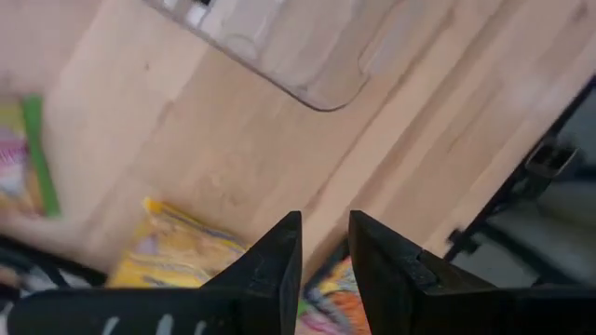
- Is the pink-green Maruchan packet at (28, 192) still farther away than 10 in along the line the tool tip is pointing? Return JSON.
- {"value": false}
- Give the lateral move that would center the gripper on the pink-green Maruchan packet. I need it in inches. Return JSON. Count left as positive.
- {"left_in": 10.3}
